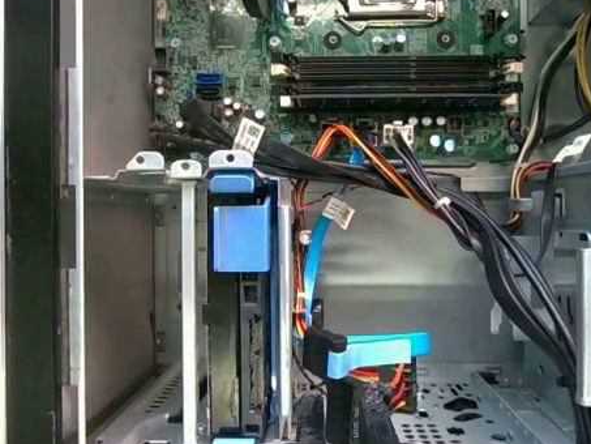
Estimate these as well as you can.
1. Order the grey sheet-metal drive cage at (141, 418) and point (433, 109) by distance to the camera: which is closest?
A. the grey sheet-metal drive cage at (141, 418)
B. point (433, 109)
A
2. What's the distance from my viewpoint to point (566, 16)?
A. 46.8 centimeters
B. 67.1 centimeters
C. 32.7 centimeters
C
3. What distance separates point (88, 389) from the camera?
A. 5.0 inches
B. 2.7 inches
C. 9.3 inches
C
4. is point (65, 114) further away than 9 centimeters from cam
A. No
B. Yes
B
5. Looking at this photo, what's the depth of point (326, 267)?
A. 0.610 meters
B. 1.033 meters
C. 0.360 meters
C
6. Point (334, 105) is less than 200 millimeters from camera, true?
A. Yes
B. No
B
